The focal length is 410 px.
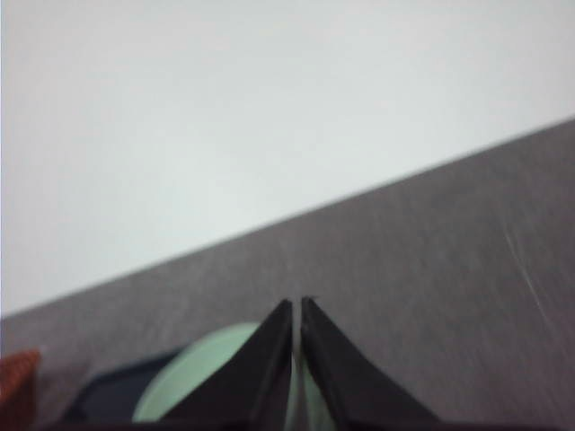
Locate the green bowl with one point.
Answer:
[202,373]

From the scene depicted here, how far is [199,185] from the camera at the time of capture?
0.75 metres

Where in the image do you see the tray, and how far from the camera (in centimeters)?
[108,391], 46.7 centimeters

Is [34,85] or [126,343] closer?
[126,343]

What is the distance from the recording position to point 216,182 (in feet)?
2.46

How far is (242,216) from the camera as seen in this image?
0.78 meters

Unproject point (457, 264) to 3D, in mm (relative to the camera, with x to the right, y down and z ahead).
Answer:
(177, 55, 445)

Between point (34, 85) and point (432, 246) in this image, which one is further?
point (34, 85)

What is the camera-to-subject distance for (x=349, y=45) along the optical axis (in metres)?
0.66

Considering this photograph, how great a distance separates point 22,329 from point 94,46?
534mm

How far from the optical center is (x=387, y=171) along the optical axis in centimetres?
73.7

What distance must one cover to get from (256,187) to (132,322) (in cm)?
30.8

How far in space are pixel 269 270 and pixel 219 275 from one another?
10.0cm

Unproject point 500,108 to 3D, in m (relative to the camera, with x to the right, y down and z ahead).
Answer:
(0.347, -0.180, 0.690)

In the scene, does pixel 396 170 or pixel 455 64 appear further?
pixel 396 170

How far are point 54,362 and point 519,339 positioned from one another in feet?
1.97

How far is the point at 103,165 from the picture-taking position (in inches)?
29.25

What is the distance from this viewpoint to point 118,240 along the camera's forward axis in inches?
31.60

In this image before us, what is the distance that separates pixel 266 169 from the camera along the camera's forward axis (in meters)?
0.74
